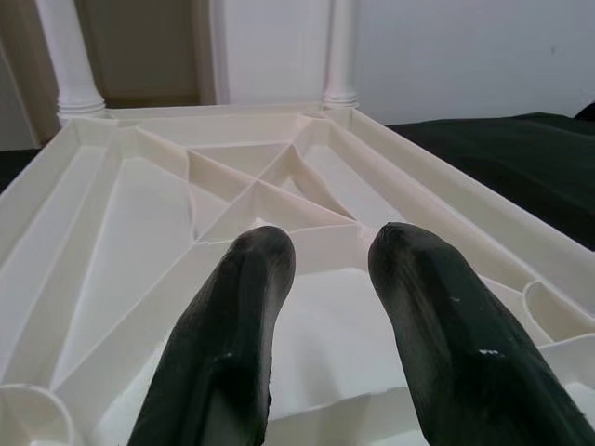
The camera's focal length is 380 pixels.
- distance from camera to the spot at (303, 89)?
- The distance between the lens and the spot at (303, 89) is 53.0 centimeters.
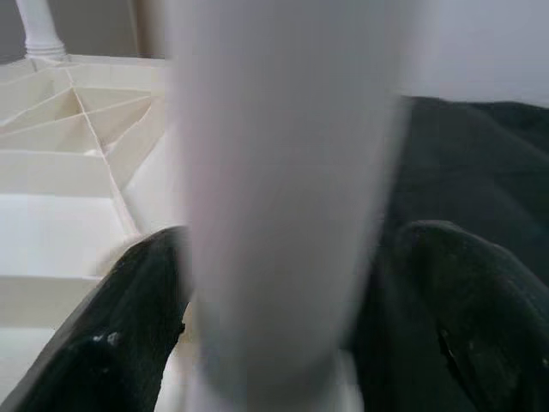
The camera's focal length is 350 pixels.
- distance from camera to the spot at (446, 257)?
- The distance between the lens and the spot at (446, 257) is 7.7 centimeters.
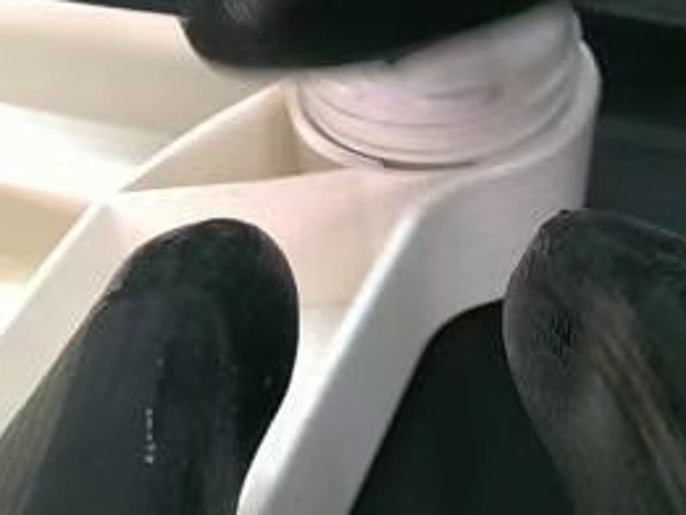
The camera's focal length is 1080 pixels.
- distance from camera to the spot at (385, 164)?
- The distance between the lens and the spot at (385, 164) is 17.3 centimeters.
